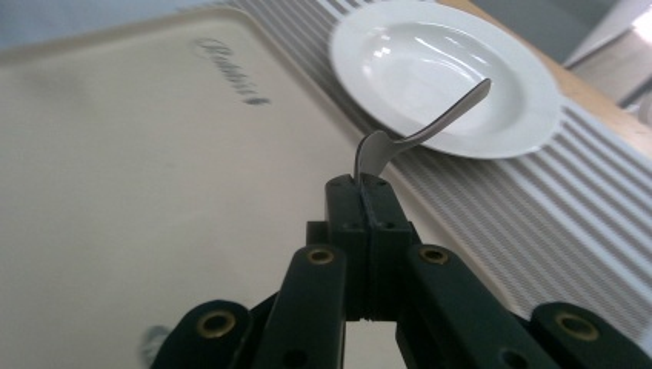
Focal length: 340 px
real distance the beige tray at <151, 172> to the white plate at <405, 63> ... 24.4 cm
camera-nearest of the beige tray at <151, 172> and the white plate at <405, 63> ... the beige tray
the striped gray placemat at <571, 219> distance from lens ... 26.1 cm
